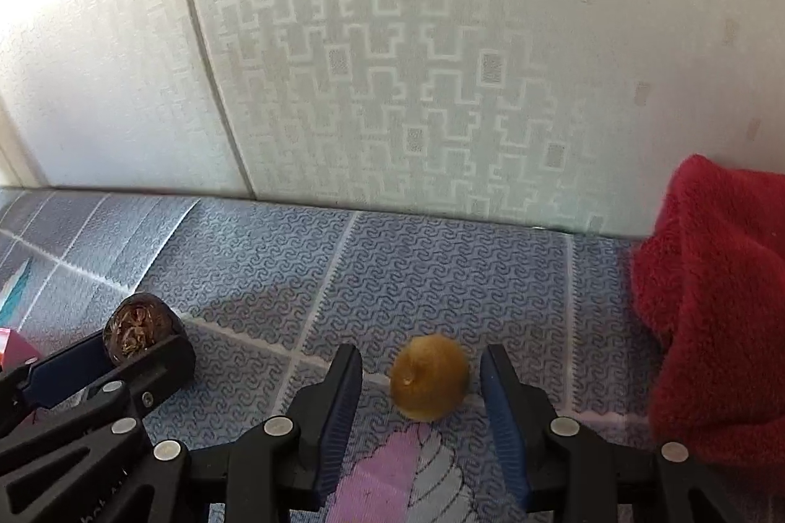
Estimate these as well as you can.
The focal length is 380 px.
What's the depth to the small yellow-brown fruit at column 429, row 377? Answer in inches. The camera is 4.5in from the small yellow-brown fruit at column 429, row 377.
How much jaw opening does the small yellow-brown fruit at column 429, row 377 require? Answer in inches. About 1.1in.
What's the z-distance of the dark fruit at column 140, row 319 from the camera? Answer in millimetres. That's 121mm.
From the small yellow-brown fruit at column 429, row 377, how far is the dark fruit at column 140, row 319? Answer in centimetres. About 11.6cm.
